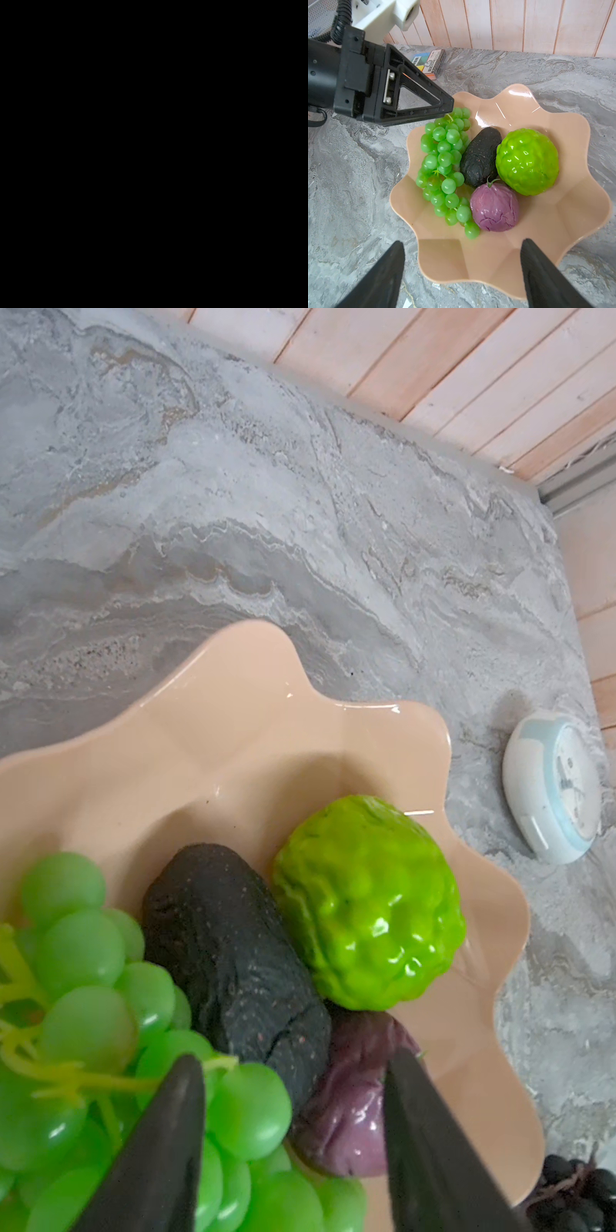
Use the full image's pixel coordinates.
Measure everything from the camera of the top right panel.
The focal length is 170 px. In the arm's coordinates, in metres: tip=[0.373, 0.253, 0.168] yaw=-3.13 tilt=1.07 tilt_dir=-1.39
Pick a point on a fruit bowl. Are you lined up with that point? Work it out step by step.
Fruit bowl: pixel (580, 219)
Spot straight below the gripper: (492, 261)
Offset right in the picture ≈ 0.091 m
Offset up in the picture ≈ 0.033 m
Picture right, in the arm's axes = (cos(yaw), sin(yaw)) = (cos(-3.13), sin(-3.13)) = (-1.000, -0.012)
Picture up, in the arm's axes = (-sin(yaw), cos(yaw)) = (0.012, -1.000)
Move = offset right * picture right + offset up * picture up = 0.091 * (-1.000, -0.012) + 0.033 * (0.012, -1.000) = (-0.091, -0.034) m
Goal = tip + move = (0.373, 0.253) + (-0.091, -0.034) = (0.282, 0.219) m
Length of the move = sqrt((-0.091)^2 + (-0.034)^2) = 0.097 m
Lined up (within 0.02 m)? 0.097 >= 0.02, so no
